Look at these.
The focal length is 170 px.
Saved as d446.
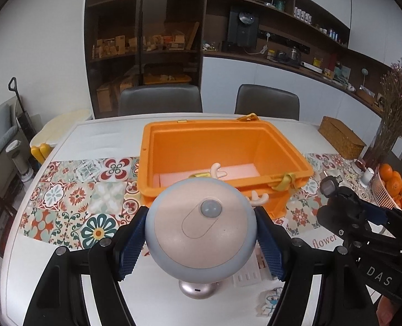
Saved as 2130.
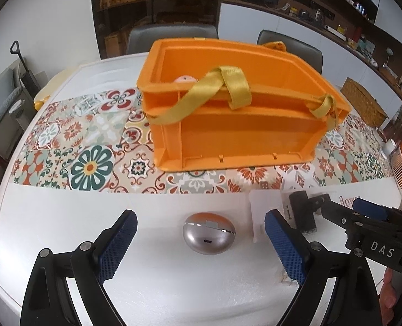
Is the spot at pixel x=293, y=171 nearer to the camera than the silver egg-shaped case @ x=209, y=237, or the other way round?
Measured from the camera, the closer of the silver egg-shaped case @ x=209, y=237 and the spot at pixel x=293, y=171 is the silver egg-shaped case @ x=209, y=237.

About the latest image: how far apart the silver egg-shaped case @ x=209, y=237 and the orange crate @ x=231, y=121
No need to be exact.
Measured in 3D, the distance from the silver egg-shaped case @ x=209, y=237 to the orange crate @ x=231, y=121 is 14 cm.

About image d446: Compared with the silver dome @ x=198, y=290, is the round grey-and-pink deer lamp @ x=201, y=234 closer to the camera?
Yes.

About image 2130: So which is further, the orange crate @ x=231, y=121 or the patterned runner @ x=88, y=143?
Ranking the orange crate @ x=231, y=121 and the patterned runner @ x=88, y=143 by depth, the farther comes out as the patterned runner.

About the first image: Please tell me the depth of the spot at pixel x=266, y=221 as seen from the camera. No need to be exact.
The spot at pixel x=266, y=221 is at a depth of 9 cm.

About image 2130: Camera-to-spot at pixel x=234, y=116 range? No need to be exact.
From where the picture was taken, the spot at pixel x=234, y=116 is about 18 cm away.

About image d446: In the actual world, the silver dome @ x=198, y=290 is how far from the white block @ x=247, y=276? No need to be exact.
The vector from the silver dome @ x=198, y=290 to the white block @ x=247, y=276 has a length of 9 cm.

